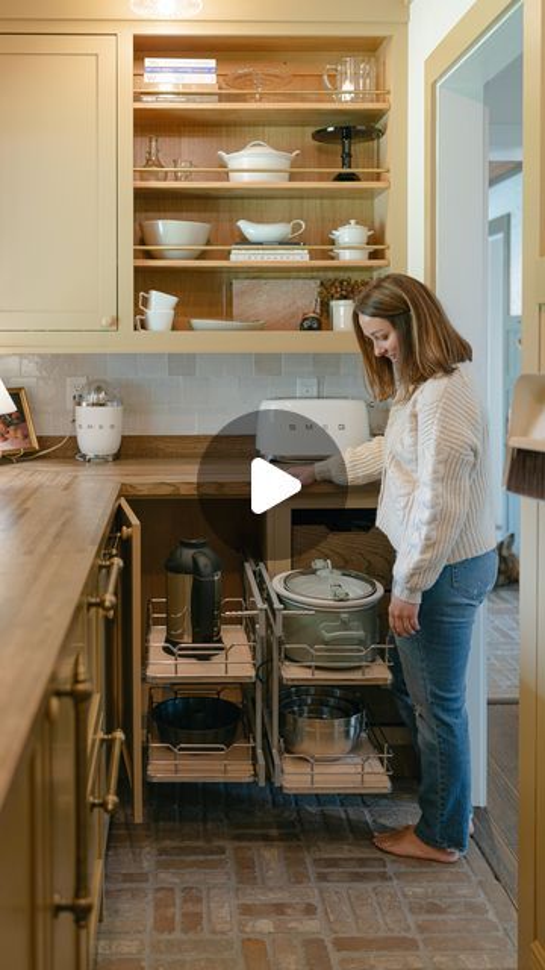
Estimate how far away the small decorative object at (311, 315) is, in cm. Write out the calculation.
Edge pixels: (318, 297), (318, 331)
True size ≈ 11.5 cm
Apparent size = 331 - 297 = 34 px
Focal length ≈ 1060 px
Distance = focal length * true size / apparent size = 1060 * 11.5 / 34 = 358.5 cm
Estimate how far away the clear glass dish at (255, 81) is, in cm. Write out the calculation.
Edge pixels: (219, 84), (291, 82)
True size ≈ 24.3 cm
Apparent size = sqrt((291 - 219)^2 + (84 - 82)^2) = 72 px
Distance = focal length * true size / apparent size = 1060 * 24.3 / 72 = 357.8 cm
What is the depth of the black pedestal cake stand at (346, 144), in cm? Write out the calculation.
Edge pixels: (311, 134), (383, 134)
True size ≈ 24.1 cm
Apparent size = 383 - 311 = 72 px
Distance = focal length * true size / apparent size = 1060 * 24.1 / 72 = 354.8 cm
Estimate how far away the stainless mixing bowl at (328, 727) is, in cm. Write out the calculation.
Edge pixels: (280, 726), (364, 726)
True size ≈ 22.3 cm
Apparent size = 364 - 280 = 84 px
Distance = focal length * true size / apparent size = 1060 * 22.3 / 84 = 281.4 cm
